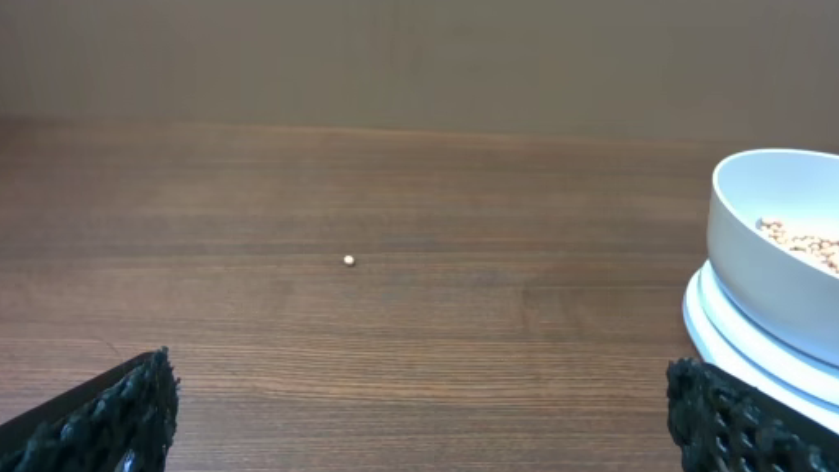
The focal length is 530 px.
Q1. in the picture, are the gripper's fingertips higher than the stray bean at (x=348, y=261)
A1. no

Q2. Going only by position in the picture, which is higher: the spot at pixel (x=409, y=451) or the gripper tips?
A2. the gripper tips

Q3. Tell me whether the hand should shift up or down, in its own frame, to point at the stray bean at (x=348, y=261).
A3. down

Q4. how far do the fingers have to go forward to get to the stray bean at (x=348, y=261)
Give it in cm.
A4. 26.5 centimetres

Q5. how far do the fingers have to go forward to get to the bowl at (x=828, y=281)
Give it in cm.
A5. 13.3 centimetres

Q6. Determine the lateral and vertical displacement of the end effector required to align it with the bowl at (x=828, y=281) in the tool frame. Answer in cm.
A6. right: 18.3 centimetres, down: 7.1 centimetres

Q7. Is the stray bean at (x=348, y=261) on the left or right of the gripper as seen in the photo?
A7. left

